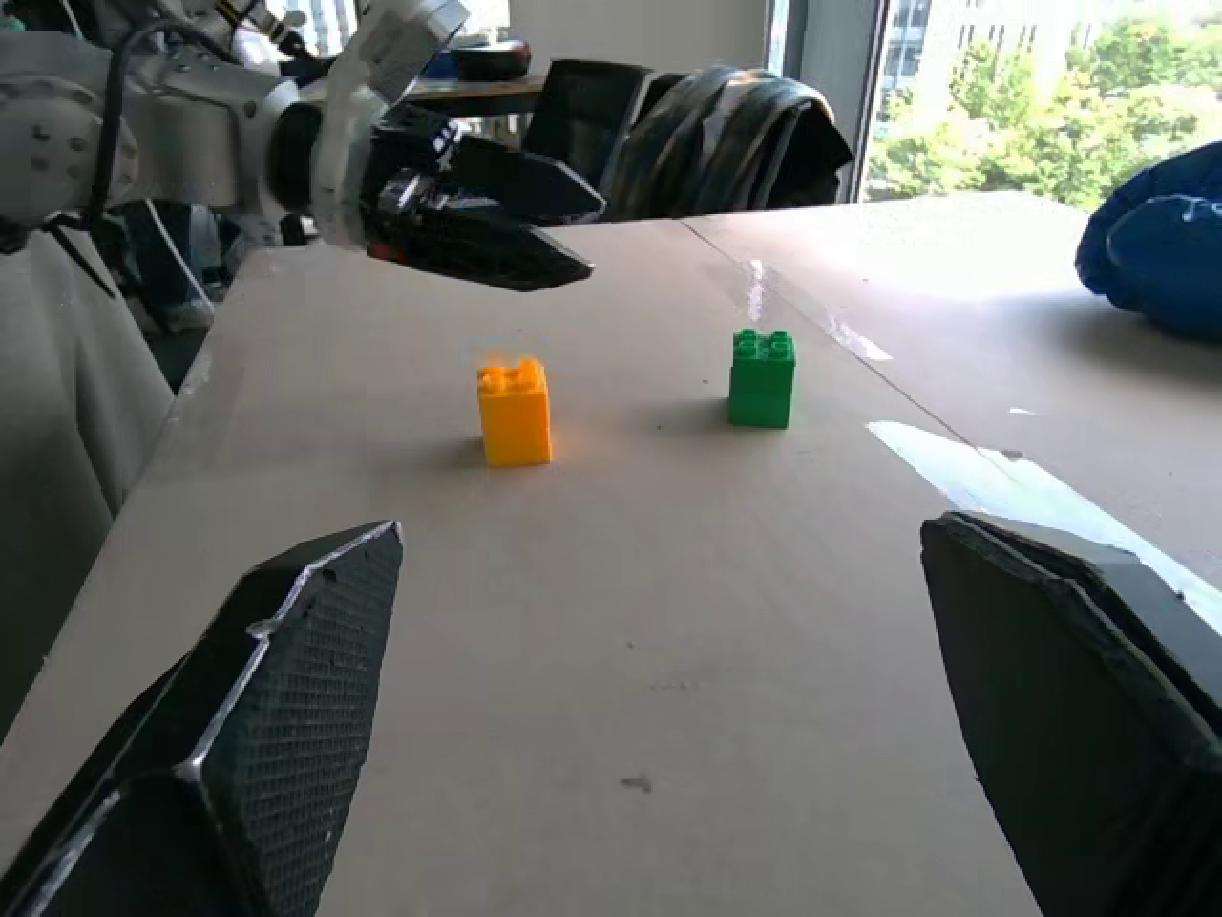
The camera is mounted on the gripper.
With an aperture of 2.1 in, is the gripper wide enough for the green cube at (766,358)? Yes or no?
yes

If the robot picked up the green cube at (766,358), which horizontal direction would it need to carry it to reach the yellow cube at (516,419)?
left

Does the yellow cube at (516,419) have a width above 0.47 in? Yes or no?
yes

